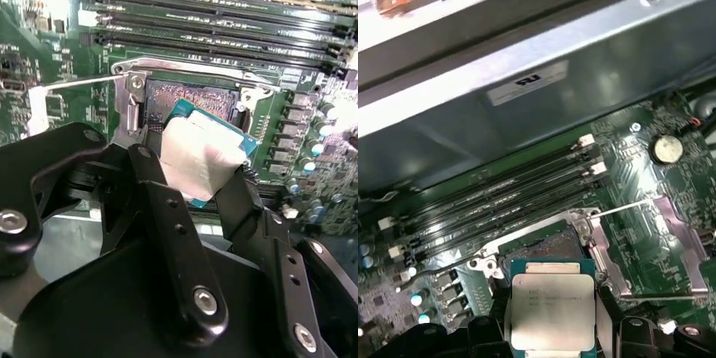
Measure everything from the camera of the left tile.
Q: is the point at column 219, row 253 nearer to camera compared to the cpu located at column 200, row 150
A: yes
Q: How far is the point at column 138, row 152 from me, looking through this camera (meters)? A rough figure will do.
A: roughly 0.11 m
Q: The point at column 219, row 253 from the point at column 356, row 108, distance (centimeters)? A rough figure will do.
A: roughly 17 cm
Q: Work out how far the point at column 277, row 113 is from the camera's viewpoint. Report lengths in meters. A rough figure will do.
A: roughly 0.20 m
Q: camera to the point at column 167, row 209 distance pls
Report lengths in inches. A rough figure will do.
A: roughly 3 in
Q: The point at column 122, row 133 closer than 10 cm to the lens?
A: no
